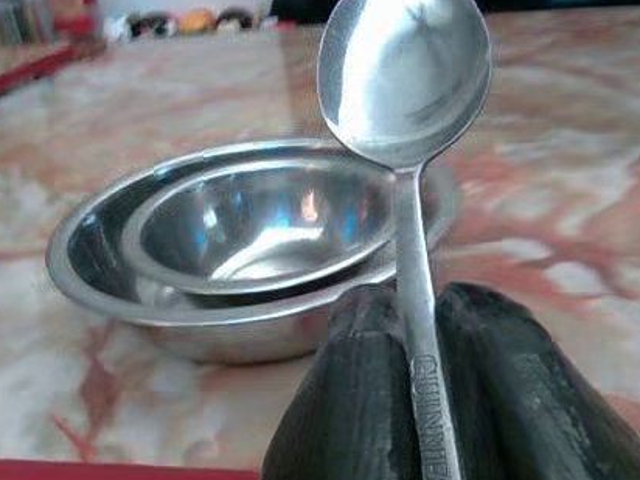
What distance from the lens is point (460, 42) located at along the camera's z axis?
0.136m

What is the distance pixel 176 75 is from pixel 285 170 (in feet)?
1.667

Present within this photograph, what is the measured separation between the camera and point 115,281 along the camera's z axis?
0.274 metres

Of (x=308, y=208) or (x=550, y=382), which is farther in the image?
(x=308, y=208)

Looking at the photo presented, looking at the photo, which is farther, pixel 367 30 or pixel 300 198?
pixel 300 198

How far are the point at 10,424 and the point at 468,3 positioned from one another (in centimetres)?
21.9

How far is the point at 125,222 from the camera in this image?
0.306 meters

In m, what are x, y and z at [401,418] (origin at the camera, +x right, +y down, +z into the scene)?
(0.008, 0.018, 0.064)

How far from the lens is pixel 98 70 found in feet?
2.772

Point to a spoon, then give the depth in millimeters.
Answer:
(406, 48), 138 millimeters

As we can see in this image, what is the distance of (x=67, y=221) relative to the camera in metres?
0.295

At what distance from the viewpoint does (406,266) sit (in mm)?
104

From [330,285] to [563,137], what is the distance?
0.296 meters

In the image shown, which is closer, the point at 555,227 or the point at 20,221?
the point at 555,227

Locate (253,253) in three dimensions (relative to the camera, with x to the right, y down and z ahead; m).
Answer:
(-0.031, 0.007, 0.298)

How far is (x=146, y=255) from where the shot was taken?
0.269 meters

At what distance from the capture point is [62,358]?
0.908 ft

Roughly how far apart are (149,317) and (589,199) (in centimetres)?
26.2
